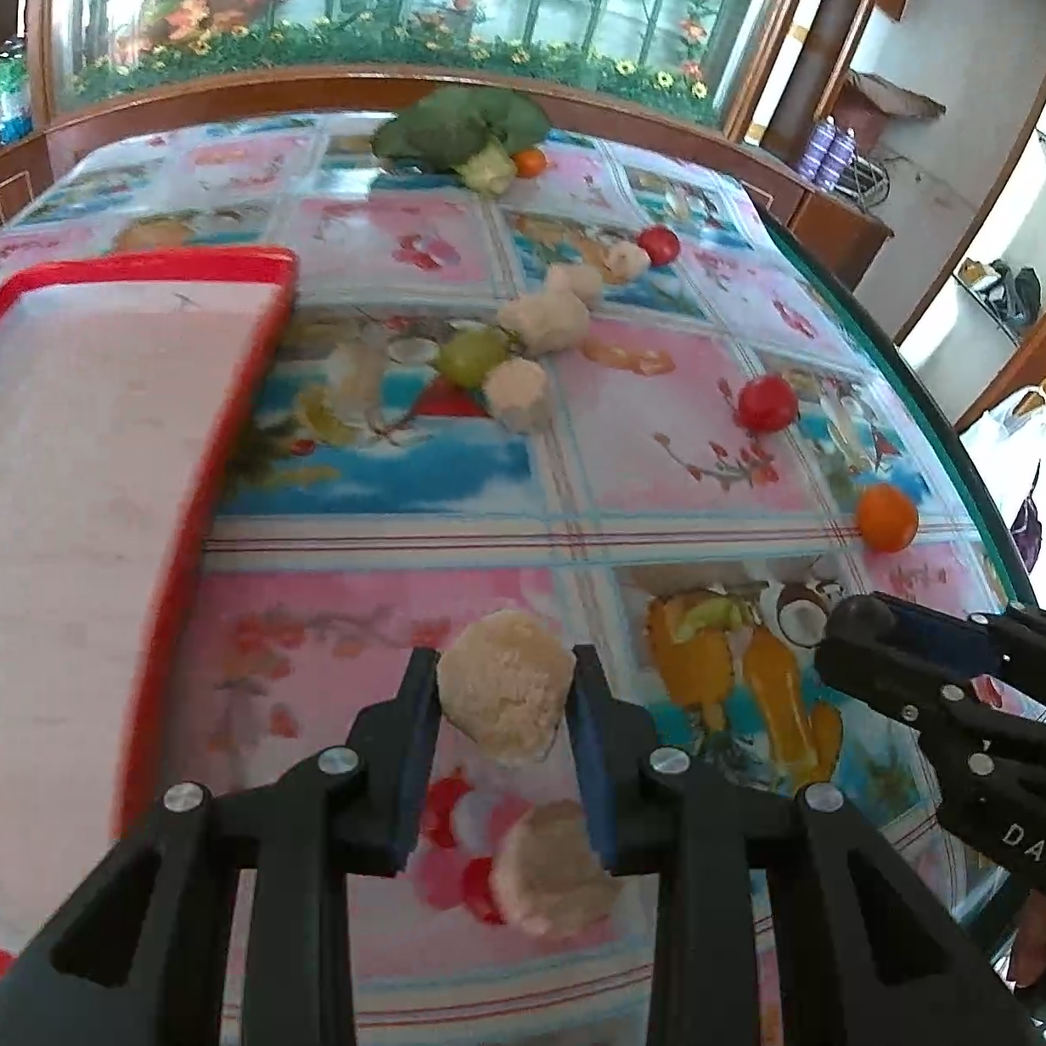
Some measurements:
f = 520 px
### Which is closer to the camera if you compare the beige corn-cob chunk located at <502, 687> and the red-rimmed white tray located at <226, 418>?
The beige corn-cob chunk

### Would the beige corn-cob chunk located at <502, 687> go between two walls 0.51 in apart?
Nope

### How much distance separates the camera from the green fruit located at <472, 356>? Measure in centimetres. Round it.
20 cm

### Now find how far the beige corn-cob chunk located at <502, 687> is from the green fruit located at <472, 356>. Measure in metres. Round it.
0.14 m

